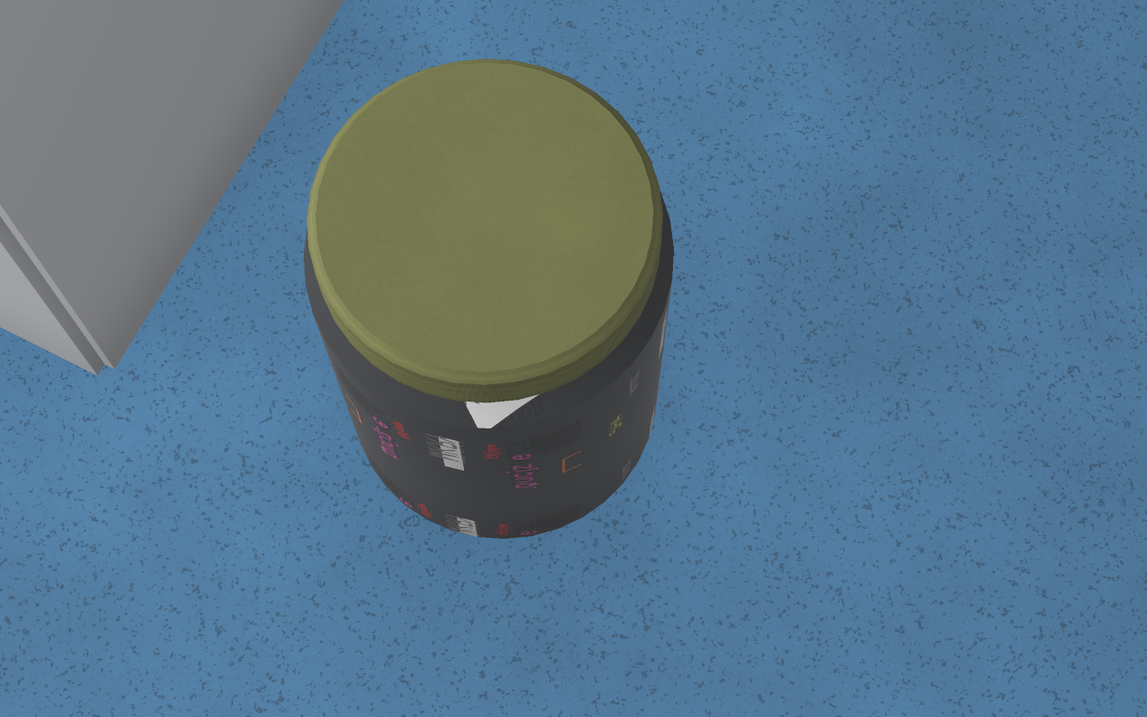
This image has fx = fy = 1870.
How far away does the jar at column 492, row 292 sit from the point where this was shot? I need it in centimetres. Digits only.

36.7

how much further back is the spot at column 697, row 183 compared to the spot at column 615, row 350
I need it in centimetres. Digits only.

12.2

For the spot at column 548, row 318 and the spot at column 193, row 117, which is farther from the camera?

spot at column 193, row 117

